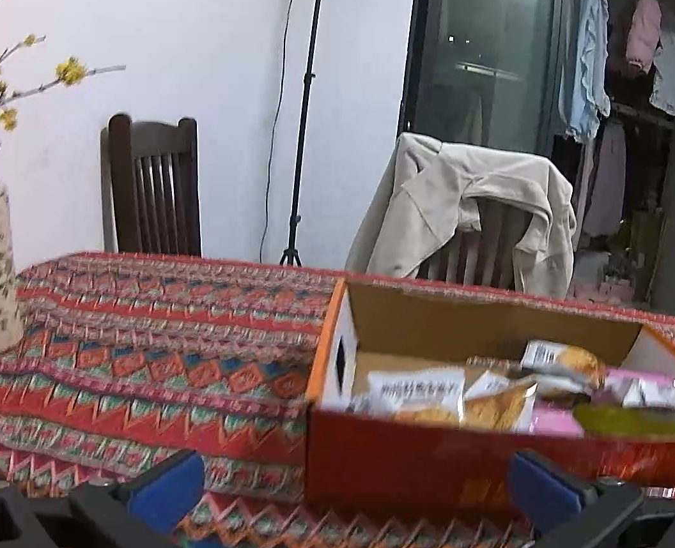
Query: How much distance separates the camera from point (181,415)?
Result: 0.32 metres
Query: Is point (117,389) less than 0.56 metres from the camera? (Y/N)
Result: Y
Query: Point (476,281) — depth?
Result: 1.27 metres
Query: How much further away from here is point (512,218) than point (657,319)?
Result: 0.53 metres
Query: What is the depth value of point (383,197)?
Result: 1.24 metres
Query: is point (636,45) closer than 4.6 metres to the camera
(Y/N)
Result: Y
